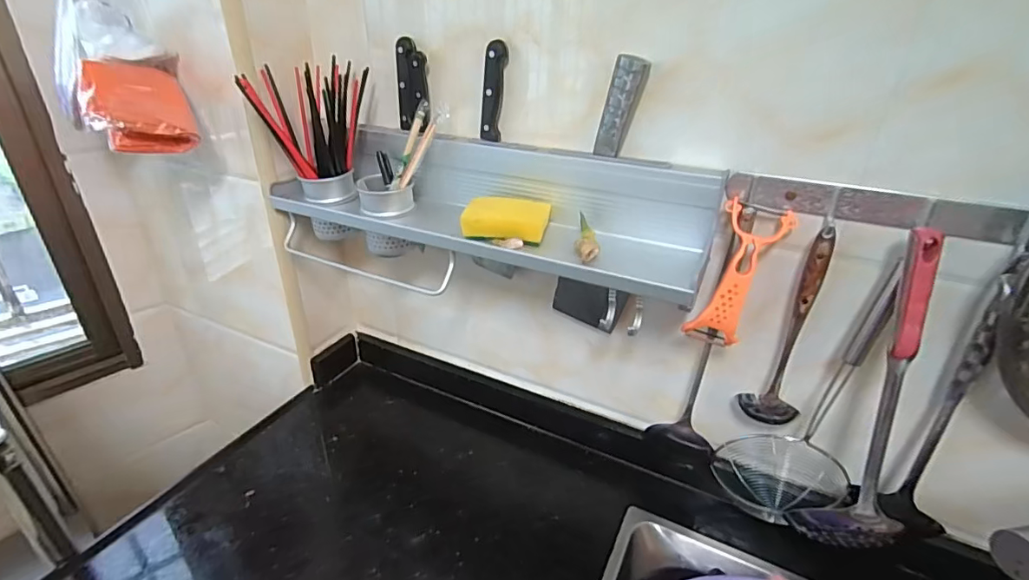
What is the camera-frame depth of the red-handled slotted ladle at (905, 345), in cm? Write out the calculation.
Opposite edges: (944, 236), (811, 539)
Real size across the line of sight ≈ 32.2 cm
Apparent size = √((944 - 811)² + (539 - 236)²) = 331 px
Focal length ≈ 500 px
Distance = focal length × real size / apparent size = 500 × 32.2 / 331 = 48.6 cm
